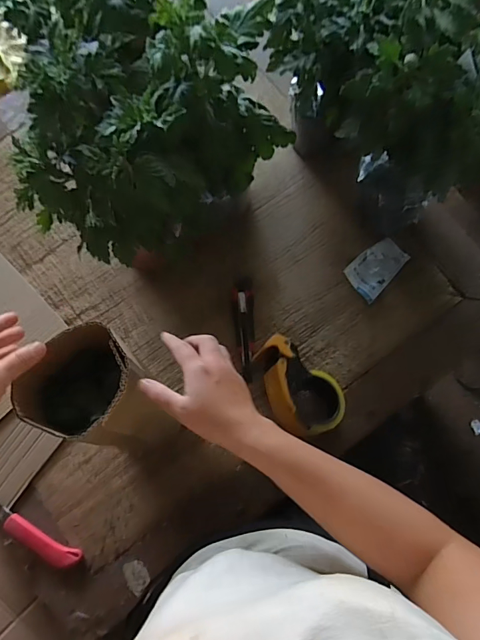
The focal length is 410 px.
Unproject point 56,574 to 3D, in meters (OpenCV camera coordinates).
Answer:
(-0.312, 0.431, 0.624)

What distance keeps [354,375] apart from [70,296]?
0.553m

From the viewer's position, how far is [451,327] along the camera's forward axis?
0.758 m

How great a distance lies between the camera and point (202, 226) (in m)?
0.753

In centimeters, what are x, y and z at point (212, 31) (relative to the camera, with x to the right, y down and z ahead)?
(-3.0, -30.9, 50.6)

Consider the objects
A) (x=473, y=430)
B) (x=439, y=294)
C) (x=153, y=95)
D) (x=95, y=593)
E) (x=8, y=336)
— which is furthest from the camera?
(x=473, y=430)

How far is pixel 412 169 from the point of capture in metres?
0.603

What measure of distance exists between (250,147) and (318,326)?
0.312 m

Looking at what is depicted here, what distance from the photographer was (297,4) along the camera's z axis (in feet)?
2.019

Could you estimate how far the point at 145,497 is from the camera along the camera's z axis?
2.153 feet

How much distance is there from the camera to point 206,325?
2.464 feet

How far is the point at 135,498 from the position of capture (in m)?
0.662

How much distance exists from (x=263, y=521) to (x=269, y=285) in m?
0.423

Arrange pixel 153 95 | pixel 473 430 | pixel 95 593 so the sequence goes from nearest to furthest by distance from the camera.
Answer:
pixel 153 95 → pixel 95 593 → pixel 473 430

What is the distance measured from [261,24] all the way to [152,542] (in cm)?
75.6

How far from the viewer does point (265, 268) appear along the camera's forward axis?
31.19 inches

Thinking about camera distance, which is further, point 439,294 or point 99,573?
point 439,294

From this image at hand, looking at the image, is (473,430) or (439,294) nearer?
(439,294)

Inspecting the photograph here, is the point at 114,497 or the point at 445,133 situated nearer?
the point at 445,133

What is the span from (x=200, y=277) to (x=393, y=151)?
0.358 metres

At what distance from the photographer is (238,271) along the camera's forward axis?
78.0 cm

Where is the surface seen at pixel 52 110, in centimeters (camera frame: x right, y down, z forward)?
(-22.9, -24.9, 54.7)

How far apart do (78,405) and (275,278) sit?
0.446m
